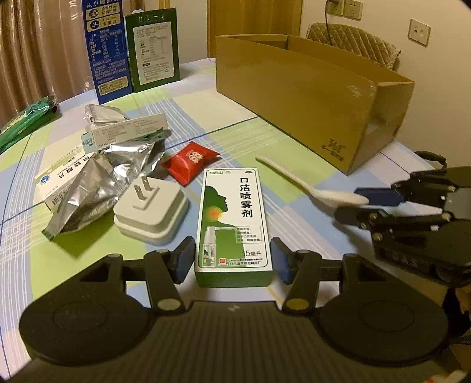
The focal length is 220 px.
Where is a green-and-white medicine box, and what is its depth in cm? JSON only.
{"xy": [232, 245], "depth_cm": 15.2}
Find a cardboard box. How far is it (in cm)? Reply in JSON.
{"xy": [344, 105], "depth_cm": 22.0}
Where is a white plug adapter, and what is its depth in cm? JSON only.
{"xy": [149, 211], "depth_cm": 18.4}
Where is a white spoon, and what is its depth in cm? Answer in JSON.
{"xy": [332, 198], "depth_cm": 19.6}
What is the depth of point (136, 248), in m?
0.186
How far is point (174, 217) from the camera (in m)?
0.196
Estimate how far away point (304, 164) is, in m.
0.280
